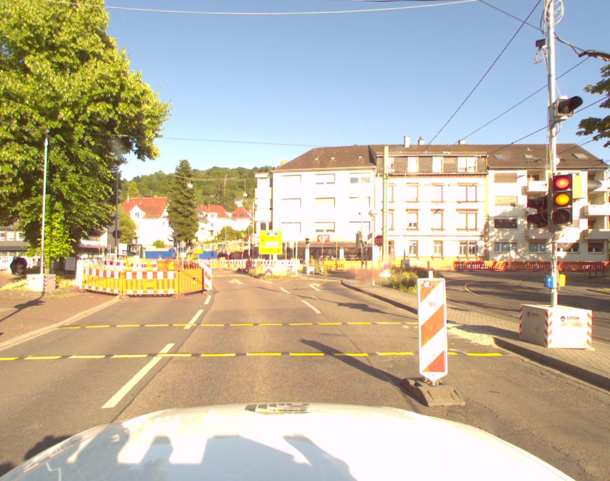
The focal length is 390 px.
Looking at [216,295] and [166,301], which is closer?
[166,301]

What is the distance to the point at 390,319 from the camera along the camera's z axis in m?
9.66

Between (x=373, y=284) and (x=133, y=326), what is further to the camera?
(x=373, y=284)

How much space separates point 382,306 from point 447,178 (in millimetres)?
40934

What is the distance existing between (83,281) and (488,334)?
14.7 metres

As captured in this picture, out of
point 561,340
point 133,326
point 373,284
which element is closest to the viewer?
point 561,340

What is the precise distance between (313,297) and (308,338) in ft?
24.7

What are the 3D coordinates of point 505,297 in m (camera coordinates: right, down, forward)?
(7.93, 2.28, 16.48)

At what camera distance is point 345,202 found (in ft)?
161

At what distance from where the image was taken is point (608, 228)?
49082 mm

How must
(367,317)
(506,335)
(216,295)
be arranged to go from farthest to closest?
(216,295)
(367,317)
(506,335)

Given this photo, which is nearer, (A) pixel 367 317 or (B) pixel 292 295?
(A) pixel 367 317

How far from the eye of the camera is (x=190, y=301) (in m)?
13.3

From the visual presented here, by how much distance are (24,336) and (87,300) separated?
6173 millimetres

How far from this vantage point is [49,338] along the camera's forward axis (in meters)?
7.24

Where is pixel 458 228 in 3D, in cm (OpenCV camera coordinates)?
(1797, -131, 4878)

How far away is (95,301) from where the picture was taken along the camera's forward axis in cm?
1311

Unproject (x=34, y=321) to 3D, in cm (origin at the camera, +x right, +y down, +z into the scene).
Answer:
(-666, 195, 906)

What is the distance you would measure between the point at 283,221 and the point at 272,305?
38100 millimetres

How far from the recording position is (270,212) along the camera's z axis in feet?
166

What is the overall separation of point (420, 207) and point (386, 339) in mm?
43597

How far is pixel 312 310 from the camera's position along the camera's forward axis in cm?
1117

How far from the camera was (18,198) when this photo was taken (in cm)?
1732
